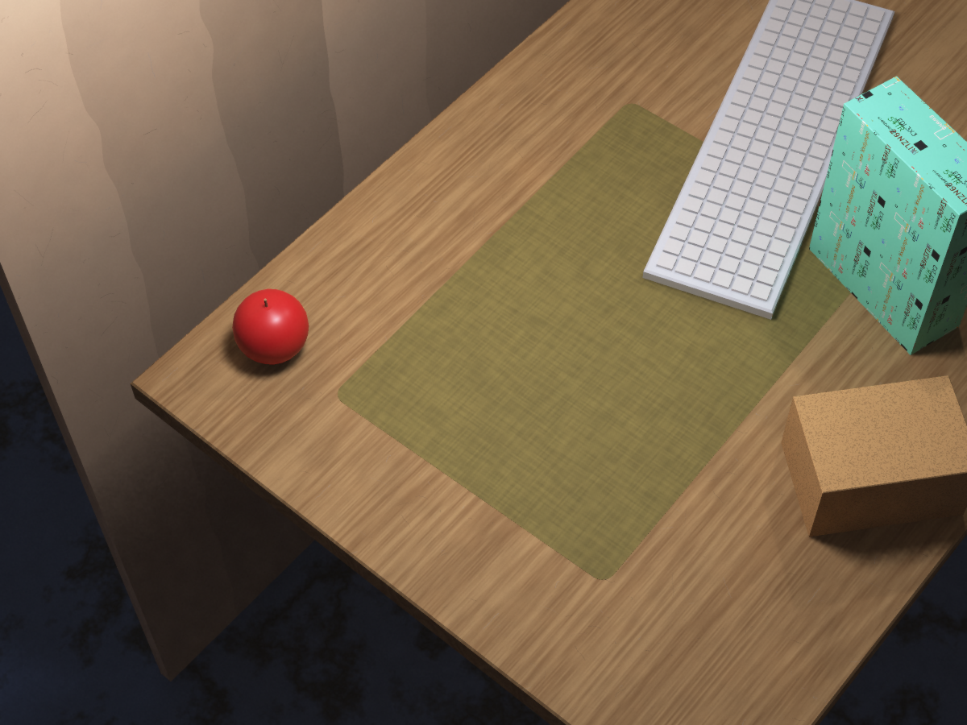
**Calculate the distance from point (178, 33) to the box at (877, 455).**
0.75 meters

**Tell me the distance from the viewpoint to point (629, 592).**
1.46 meters

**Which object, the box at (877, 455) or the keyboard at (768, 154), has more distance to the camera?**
the keyboard

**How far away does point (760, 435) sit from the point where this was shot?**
1.55 meters

